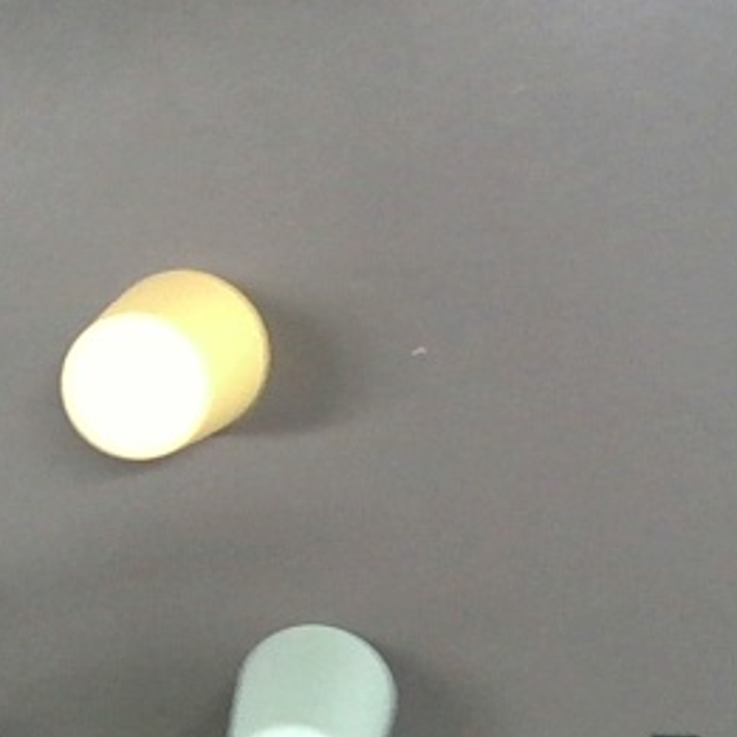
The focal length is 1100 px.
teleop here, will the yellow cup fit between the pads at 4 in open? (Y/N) Y
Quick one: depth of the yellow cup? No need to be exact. 16 in
